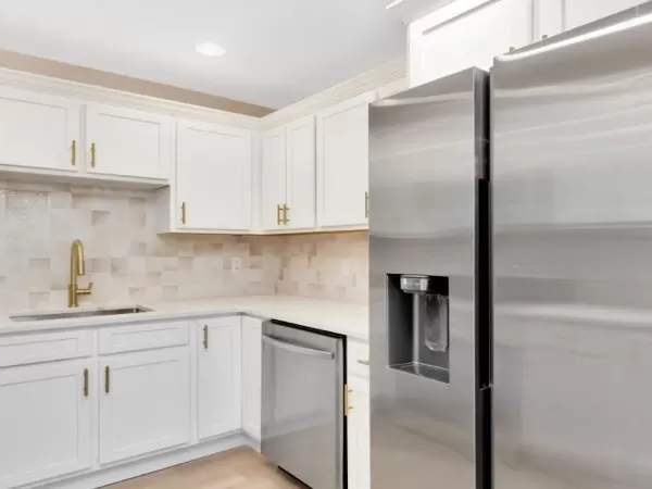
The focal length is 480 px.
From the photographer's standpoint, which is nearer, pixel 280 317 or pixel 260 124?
pixel 280 317

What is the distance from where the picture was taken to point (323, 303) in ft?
10.4

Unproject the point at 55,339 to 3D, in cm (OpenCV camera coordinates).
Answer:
(-133, 47, 239)

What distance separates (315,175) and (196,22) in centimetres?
104

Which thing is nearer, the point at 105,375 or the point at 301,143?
the point at 105,375

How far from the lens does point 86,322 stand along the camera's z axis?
2456 mm

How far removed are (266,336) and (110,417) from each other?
902mm

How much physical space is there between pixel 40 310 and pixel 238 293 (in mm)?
1302

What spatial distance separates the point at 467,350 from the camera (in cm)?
124

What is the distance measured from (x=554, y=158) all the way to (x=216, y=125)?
8.47 feet

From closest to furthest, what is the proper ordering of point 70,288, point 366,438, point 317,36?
point 366,438 < point 317,36 < point 70,288

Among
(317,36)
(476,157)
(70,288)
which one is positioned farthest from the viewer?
(70,288)

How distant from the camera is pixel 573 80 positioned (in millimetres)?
1003

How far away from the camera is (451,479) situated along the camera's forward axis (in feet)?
4.18

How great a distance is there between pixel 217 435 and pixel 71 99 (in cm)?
210

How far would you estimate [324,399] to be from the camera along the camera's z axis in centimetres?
221

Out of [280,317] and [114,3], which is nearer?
[114,3]

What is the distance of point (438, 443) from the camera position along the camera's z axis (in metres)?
1.32

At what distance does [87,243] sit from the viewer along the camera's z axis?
9.93 ft

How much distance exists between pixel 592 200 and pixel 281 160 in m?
2.43

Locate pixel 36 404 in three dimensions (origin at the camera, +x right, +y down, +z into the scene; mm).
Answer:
(-1395, 773, 2341)

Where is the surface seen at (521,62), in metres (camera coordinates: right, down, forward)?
(0.46, -0.43, 1.11)

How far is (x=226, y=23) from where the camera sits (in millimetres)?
2288
